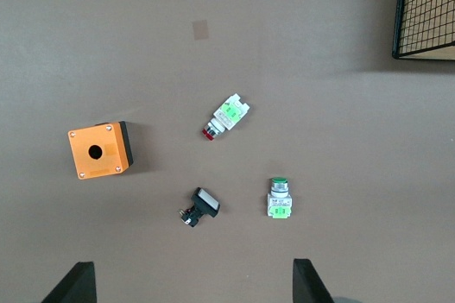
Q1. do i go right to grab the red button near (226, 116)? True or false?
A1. true

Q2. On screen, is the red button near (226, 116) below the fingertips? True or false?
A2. False.

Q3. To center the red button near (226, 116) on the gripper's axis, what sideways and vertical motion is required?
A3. Shift 2.4 cm right and 6.9 cm up.

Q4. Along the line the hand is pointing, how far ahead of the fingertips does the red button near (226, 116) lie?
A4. 37.6 cm along the approach axis.

